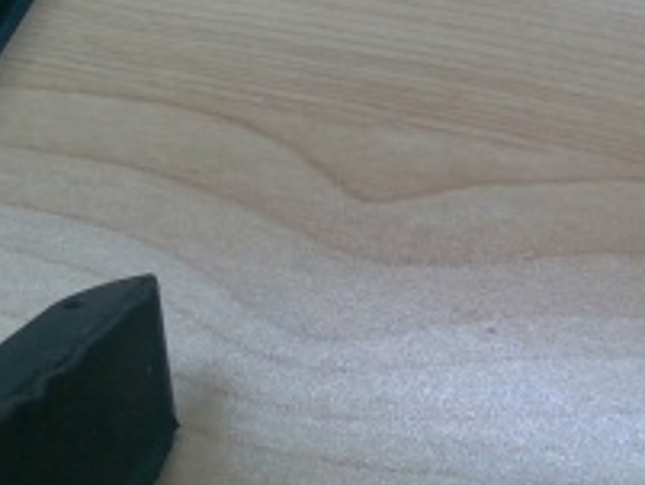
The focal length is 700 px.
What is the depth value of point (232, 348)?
4.2 inches, roughly.
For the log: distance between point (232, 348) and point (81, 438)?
About 1.4 inches apart.
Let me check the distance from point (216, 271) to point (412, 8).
That's roughly 2.5 inches.
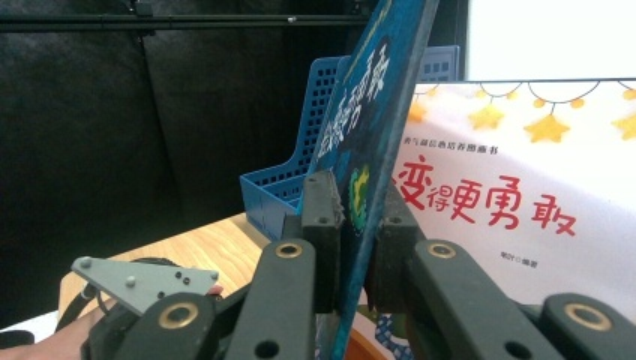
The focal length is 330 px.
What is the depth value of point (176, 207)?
49.5 inches, roughly.
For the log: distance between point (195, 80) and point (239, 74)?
About 6.5 inches apart.
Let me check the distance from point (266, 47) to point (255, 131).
That's roughly 13.3 inches.
